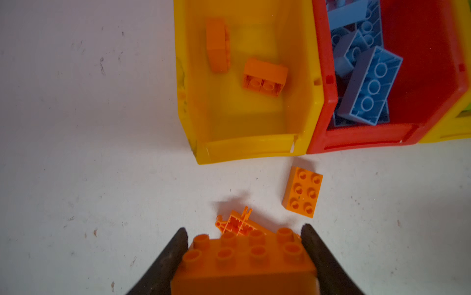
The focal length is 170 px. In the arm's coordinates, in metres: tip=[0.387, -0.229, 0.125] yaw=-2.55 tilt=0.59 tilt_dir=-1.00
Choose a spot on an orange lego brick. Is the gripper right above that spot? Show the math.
Orange lego brick: pixel (244, 263)
Going straight down, the gripper lands at: (235, 240)
Offset right in the image: about 0.003 m
Offset up in the image: about -0.002 m
Image right, in the arm's axes = (cos(yaw), sin(yaw)) = (cos(-2.55), sin(-2.55)) = (-0.830, -0.558)
Image up, in the arm's axes = (-sin(yaw), cos(yaw)) = (0.558, -0.830)
Move = offset right * image right + offset up * image up = 0.003 * (-0.830, -0.558) + (-0.002) * (0.558, -0.830) = (-0.004, 0.000) m
Goal = tip + move = (0.387, -0.229) + (-0.004, 0.000) = (0.383, -0.229) m
Length of the move = sqrt((-0.004)^2 + 0.000^2) = 0.004 m
Lined up (within 0.02 m)? 0.004 < 0.02, so yes
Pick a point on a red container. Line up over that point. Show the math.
Red container: pixel (357, 138)
Going straight down, the gripper lands at: (235, 240)
Offset right in the image: about 0.128 m
Offset up in the image: about 0.066 m
Image right, in the arm's axes = (cos(yaw), sin(yaw)) = (cos(-2.55), sin(-2.55)) = (-0.830, -0.558)
Image up, in the arm's axes = (-sin(yaw), cos(yaw)) = (0.558, -0.830)
Move = offset right * image right + offset up * image up = 0.128 * (-0.830, -0.558) + 0.066 * (0.558, -0.830) = (-0.069, -0.126) m
Goal = tip + move = (0.387, -0.229) + (-0.069, -0.126) = (0.318, -0.355) m
Length of the move = sqrt((-0.069)^2 + (-0.126)^2) = 0.144 m
Already lined up (within 0.02 m)? 0.144 >= 0.02, so no
